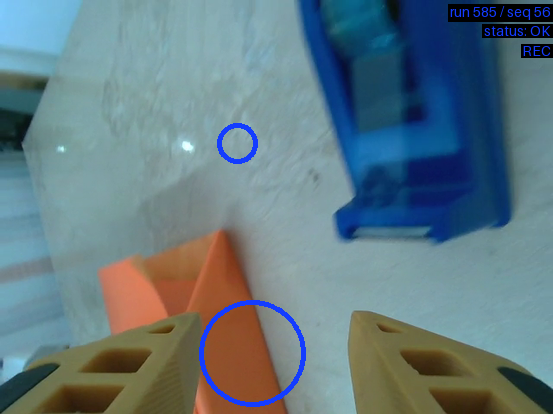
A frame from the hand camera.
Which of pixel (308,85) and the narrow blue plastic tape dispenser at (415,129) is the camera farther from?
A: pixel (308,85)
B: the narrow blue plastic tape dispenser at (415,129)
A

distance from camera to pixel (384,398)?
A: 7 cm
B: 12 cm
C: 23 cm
A

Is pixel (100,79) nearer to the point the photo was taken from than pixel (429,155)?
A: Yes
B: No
B

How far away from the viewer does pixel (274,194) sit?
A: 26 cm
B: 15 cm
A

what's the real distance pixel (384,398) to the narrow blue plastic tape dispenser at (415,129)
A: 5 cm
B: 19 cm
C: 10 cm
C

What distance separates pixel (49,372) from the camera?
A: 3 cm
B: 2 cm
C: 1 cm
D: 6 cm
D

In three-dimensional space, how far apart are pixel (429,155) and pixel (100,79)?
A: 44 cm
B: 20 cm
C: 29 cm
A

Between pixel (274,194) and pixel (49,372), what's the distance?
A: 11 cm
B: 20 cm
B

